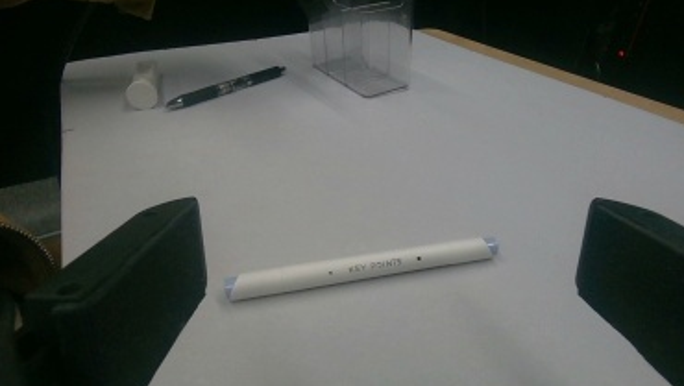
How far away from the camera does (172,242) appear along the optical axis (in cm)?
7.5

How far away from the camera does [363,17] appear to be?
14.86 inches

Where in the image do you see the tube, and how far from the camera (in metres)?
[145,85], 0.382 metres

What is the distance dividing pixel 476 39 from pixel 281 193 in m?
1.489

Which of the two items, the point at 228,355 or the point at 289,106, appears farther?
the point at 289,106

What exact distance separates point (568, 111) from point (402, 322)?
31.7 centimetres

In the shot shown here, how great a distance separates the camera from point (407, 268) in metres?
0.213

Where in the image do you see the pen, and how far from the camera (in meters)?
[226, 85], 0.418 meters

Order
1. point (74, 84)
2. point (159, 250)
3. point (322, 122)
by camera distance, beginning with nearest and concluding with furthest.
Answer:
point (159, 250) → point (322, 122) → point (74, 84)

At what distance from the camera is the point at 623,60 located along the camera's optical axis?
179.6 centimetres

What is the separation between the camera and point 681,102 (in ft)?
5.256

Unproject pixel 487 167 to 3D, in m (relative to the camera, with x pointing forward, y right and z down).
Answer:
(0.306, 0.111, -0.020)

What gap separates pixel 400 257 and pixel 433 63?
1.217ft

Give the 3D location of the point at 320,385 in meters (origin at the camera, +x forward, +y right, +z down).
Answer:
(0.165, -0.009, 0.079)

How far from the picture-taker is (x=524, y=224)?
9.84 inches

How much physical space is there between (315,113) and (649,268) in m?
0.332

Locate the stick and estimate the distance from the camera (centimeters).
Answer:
(359, 266), 20.8 centimeters

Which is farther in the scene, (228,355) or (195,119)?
(195,119)

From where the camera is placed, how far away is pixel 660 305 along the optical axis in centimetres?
7.3

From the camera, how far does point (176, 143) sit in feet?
1.093
